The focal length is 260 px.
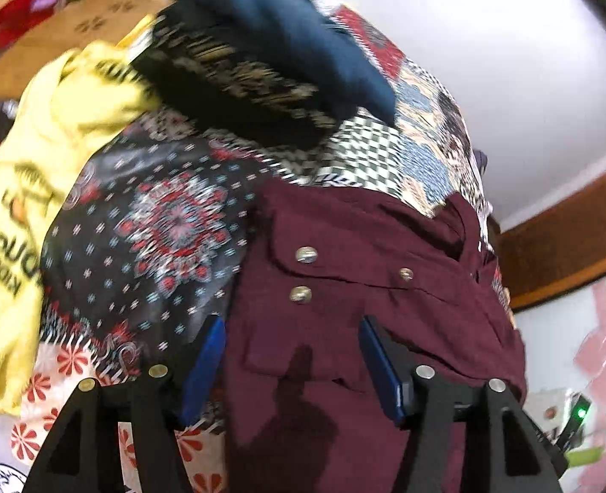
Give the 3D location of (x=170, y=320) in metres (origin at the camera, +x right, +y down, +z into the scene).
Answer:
(-0.097, 0.054, 0.170)

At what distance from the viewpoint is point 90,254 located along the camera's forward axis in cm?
15.7

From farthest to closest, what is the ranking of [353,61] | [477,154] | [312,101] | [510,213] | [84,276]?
[510,213] → [477,154] → [312,101] → [353,61] → [84,276]

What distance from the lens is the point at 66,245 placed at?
0.477 ft

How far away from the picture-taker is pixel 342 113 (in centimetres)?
26.2

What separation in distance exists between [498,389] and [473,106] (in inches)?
69.14

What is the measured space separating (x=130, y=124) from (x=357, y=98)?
0.225 metres

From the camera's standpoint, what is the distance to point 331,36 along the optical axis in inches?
6.56

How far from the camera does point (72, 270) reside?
0.148 metres

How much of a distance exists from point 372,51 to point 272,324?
25.43 inches

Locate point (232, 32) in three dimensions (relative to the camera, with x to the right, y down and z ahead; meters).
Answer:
(-0.053, -0.171, 0.152)

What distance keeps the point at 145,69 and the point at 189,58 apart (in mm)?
62

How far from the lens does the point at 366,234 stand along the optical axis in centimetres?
22.1

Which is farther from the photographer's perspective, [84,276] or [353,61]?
[353,61]

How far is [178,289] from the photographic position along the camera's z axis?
0.592 ft

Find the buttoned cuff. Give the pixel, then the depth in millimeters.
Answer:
(312, 269), 194 millimeters

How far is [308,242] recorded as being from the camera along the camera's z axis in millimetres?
201

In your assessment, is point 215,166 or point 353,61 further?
point 215,166
